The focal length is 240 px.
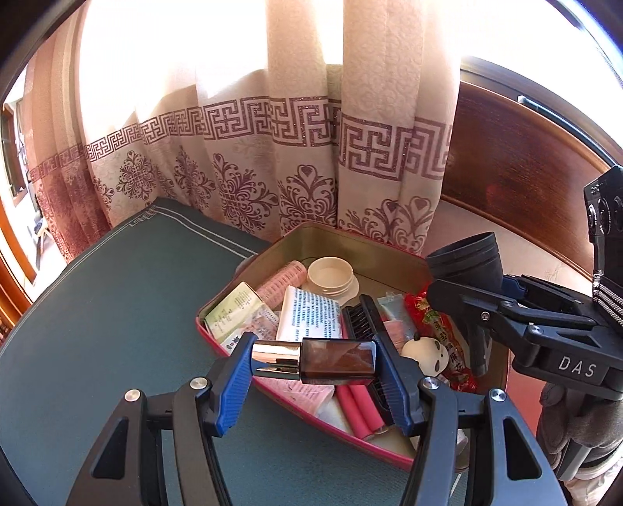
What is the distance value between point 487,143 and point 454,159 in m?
0.04

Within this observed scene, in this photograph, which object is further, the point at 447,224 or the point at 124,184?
the point at 124,184

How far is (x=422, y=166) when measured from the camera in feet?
0.54

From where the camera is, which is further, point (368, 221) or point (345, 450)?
point (368, 221)

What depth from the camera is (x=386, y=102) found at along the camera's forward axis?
139mm

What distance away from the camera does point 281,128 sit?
0.20m

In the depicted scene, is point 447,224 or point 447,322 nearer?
point 447,322

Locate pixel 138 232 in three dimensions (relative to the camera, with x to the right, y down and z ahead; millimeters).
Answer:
(-374, -88, 398)

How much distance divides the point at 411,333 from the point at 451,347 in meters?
0.04

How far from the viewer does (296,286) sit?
25.7cm

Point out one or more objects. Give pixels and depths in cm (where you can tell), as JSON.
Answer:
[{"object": "curtain", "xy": [273, 175]}, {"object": "table", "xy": [117, 311], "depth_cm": 24.6}, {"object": "brown bottle", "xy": [338, 360], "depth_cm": 10.1}, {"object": "red tin", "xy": [310, 417], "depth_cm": 12.3}]

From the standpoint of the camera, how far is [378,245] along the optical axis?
9.75 inches

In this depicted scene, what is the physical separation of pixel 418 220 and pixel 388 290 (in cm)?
9.8

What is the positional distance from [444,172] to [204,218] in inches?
15.66

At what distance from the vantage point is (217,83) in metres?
0.20

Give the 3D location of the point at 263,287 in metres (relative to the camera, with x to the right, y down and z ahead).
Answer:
(-0.054, 0.014, 0.245)

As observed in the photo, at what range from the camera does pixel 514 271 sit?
189 millimetres

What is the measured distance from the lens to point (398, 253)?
239 mm
